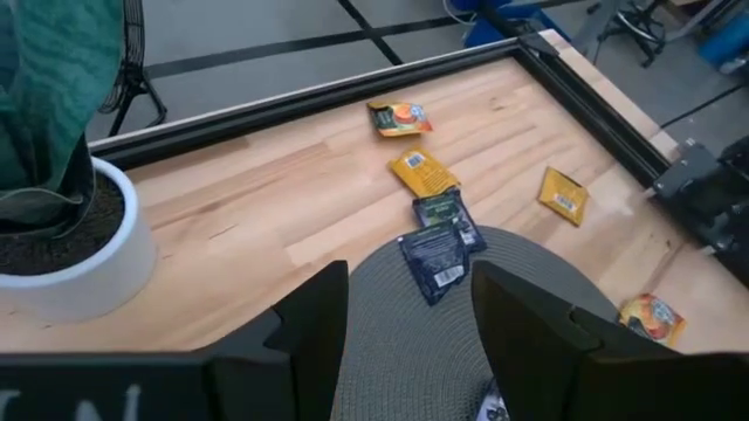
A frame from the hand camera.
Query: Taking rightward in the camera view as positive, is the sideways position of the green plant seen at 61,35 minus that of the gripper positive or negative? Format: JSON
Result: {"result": "negative"}
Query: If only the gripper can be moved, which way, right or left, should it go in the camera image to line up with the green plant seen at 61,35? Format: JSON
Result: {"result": "left"}
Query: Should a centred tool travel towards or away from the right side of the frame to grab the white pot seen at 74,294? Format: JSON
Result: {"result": "away from"}
